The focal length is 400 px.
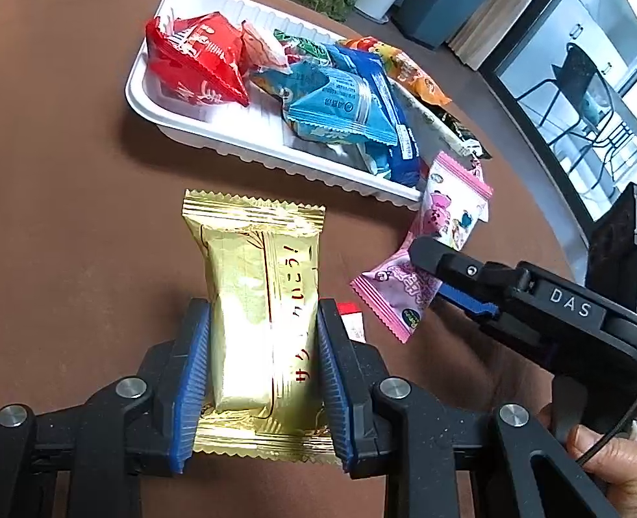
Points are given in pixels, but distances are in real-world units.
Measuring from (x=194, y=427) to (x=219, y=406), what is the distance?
21 mm

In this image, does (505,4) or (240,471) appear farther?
(505,4)

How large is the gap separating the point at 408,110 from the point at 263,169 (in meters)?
0.140

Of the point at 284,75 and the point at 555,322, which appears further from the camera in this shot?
the point at 284,75

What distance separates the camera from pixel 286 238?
0.129 metres

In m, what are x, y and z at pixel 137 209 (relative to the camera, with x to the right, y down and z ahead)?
(-0.104, -0.027, 0.213)

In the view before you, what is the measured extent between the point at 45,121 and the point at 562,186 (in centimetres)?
299.8

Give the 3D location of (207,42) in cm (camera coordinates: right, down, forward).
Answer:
(-6.6, -13.3, 21.4)

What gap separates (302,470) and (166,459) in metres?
0.145

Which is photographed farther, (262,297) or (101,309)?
(101,309)

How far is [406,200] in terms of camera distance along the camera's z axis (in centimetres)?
29.3

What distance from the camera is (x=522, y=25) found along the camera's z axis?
239.5 centimetres

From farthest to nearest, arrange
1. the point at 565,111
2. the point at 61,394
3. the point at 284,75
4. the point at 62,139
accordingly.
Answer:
the point at 565,111, the point at 284,75, the point at 62,139, the point at 61,394

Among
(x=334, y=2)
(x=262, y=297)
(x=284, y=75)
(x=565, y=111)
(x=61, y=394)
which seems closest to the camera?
(x=262, y=297)

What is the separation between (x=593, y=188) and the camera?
242.0cm

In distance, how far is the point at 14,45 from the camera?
0.209m

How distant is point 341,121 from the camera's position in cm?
26.1

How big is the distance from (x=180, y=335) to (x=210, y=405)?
24mm

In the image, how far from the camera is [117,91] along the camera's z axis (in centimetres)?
24.4

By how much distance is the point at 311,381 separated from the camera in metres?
0.112

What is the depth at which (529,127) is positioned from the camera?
2.547 meters

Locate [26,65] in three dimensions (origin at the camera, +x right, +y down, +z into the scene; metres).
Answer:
(-0.214, -0.139, 0.210)

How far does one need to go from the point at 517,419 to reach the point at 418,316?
177 mm
